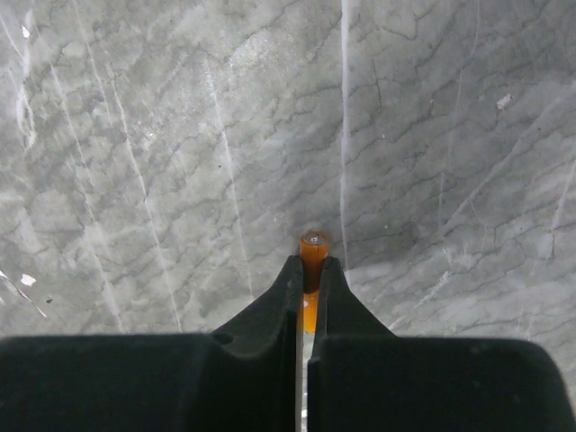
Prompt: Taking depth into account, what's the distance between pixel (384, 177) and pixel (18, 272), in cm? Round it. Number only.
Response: 16

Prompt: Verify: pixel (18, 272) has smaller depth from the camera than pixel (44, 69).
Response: No

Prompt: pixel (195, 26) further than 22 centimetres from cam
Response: No

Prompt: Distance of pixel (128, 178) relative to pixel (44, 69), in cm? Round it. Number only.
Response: 4

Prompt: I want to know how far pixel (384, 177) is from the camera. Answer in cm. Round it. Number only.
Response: 13

